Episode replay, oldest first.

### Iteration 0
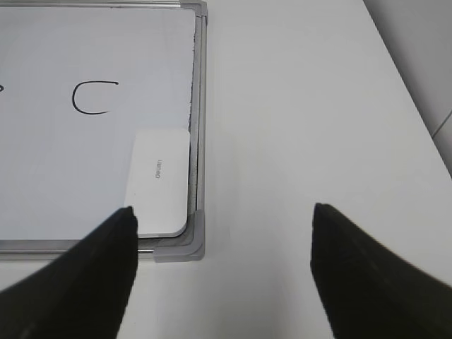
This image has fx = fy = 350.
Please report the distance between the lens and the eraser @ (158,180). 36.1 cm.
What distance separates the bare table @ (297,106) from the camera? 47.0 cm.
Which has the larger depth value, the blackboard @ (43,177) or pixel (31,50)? Pixel (31,50).
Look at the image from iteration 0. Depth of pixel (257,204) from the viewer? 37.7 cm.

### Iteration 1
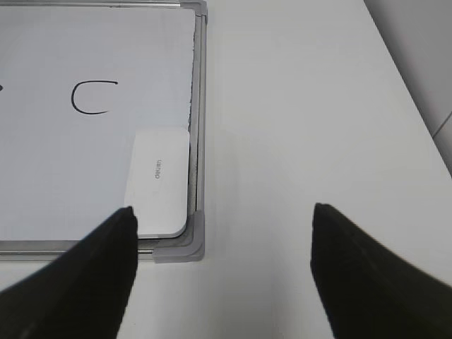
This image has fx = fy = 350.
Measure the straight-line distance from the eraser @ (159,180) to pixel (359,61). 36.4 cm.
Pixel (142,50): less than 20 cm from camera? No.
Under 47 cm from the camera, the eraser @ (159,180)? Yes.

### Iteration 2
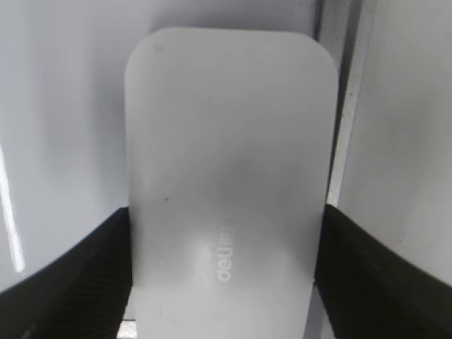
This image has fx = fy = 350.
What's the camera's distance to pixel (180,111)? 9.9 cm.
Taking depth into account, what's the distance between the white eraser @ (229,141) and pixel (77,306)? 5.6 cm.

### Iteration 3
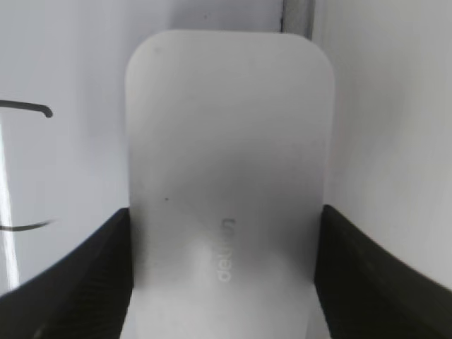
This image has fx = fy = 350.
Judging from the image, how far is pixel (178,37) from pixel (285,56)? 3.1 cm.
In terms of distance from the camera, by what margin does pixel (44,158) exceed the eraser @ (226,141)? 6.5 cm.
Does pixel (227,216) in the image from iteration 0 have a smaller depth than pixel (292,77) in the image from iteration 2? No.

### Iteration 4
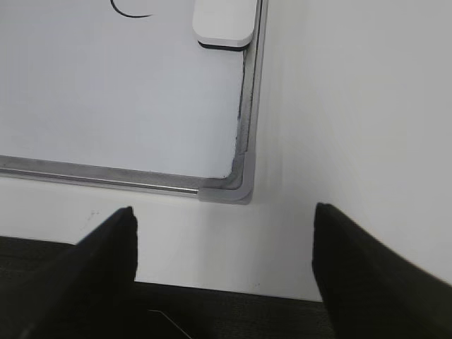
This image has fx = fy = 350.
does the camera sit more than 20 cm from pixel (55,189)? Yes.
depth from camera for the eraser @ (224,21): 33.8 cm.
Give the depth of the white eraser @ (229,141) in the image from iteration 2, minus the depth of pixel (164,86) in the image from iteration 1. -37.0 cm.
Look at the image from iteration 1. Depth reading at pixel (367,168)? 41.0 cm.
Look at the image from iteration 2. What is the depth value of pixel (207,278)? 11.0 cm.
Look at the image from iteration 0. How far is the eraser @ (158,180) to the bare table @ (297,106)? 22.0 cm.
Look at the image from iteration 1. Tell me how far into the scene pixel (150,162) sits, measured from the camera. 36.7 cm.
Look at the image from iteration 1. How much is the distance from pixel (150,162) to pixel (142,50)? 22.5 cm.
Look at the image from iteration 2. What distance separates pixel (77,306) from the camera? 7.2 cm.
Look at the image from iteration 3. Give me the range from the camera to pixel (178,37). 9.7 cm.
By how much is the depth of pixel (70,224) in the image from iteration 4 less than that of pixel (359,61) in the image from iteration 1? 22.3 cm.
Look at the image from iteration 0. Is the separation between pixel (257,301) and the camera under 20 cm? No.
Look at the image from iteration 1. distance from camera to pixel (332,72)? 51.2 cm.
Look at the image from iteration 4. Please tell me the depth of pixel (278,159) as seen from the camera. 32.3 cm.
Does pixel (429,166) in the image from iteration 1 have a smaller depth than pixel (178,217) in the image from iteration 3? No.
